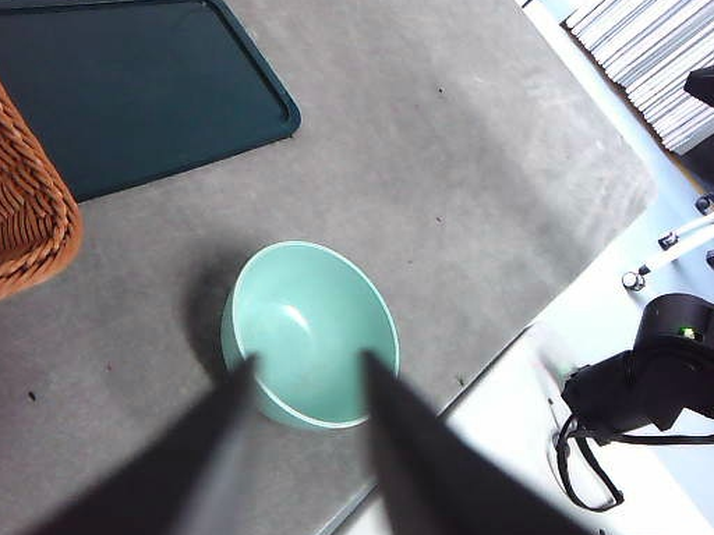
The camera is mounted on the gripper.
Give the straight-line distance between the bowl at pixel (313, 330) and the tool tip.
0.321 m
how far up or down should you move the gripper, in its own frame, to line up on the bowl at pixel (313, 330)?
down 0.157 m
